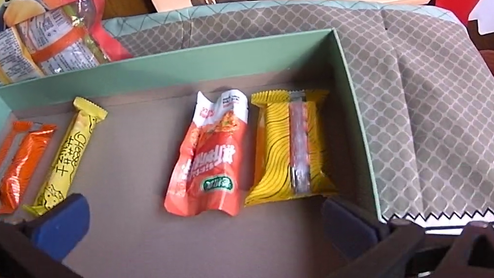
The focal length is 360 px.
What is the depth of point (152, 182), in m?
0.305
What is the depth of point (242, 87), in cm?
34.3
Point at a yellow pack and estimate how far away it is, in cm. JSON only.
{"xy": [289, 133], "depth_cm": 27.2}
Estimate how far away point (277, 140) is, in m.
0.271
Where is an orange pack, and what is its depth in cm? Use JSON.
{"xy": [205, 175], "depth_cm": 27.7}
